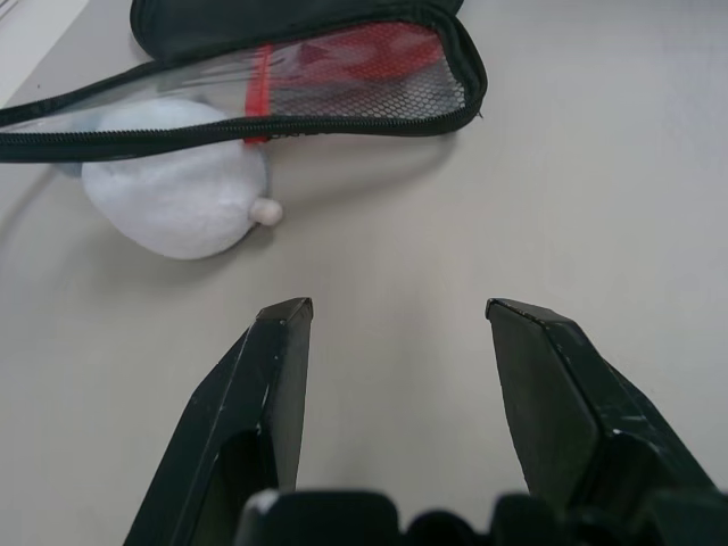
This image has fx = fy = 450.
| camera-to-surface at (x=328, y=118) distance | 19.8 centimetres |
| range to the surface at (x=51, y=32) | 40.7 centimetres |
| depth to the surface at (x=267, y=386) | 6.5 centimetres |
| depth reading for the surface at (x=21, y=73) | 39.0 centimetres |
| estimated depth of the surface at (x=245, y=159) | 20.6 centimetres |
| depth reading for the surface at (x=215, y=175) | 19.9 centimetres |
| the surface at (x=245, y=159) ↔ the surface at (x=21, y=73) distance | 33.3 centimetres |
